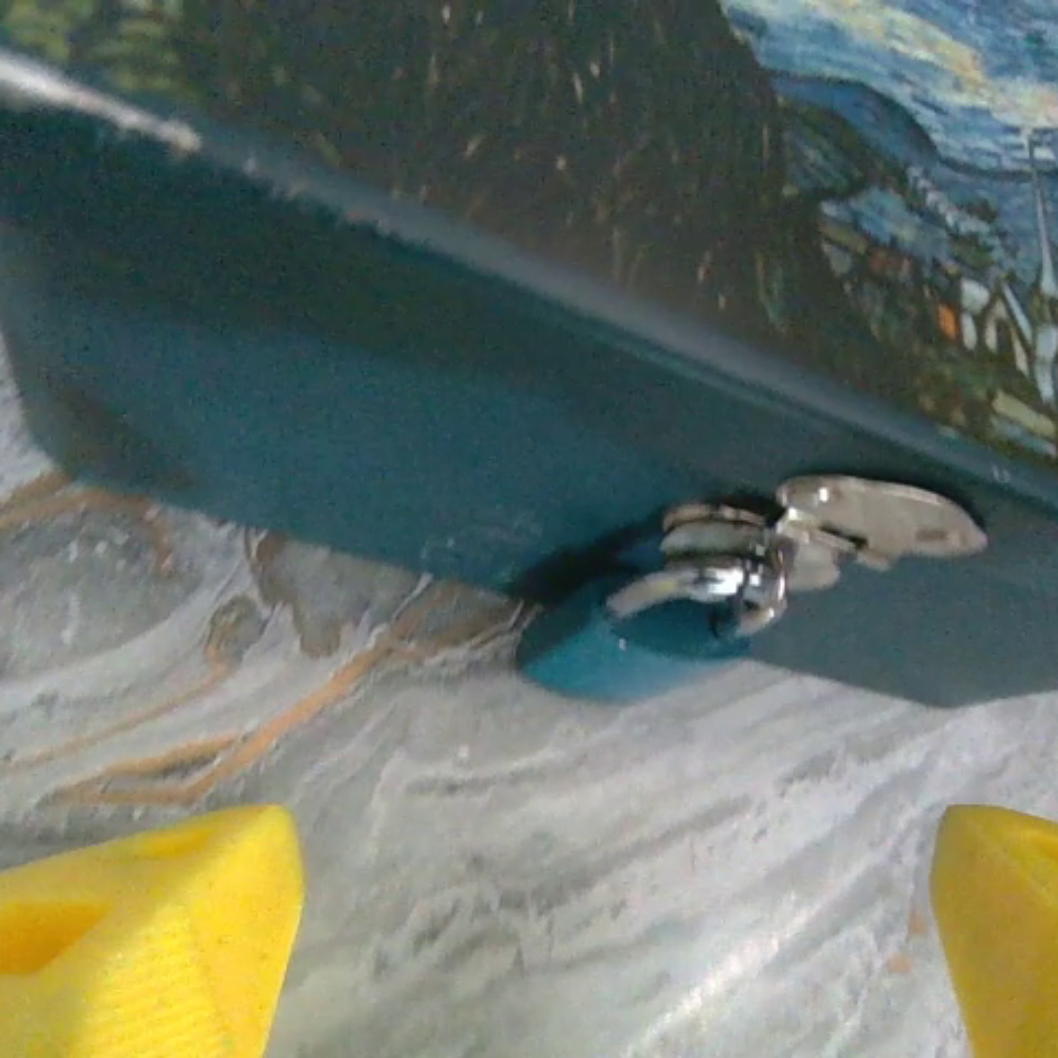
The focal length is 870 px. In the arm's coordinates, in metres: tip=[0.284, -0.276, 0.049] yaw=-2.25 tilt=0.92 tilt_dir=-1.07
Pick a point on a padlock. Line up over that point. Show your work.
Padlock: pixel (627, 640)
Spot straight below the gripper: (509, 860)
Offset right in the picture ≈ 0.003 m
Offset up in the picture ≈ 0.025 m
Picture right, in the arm's axes = (cos(yaw), sin(yaw)) = (cos(-2.25), sin(-2.25)) = (-0.628, -0.778)
Picture up, in the arm's axes = (-sin(yaw), cos(yaw)) = (0.778, -0.628)
Move = offset right × picture right + offset up × picture up = 0.003 × (-0.628, -0.778) + 0.025 × (0.778, -0.628) = (0.018, -0.018) m
New position = tip + move = (0.284, -0.276) + (0.018, -0.018) = (0.302, -0.294) m
Distance to move = √(0.018² + (-0.018)²) = 0.025 m
Lined up already (within 0.02 m)? 0.025 ≥ 0.02, so no
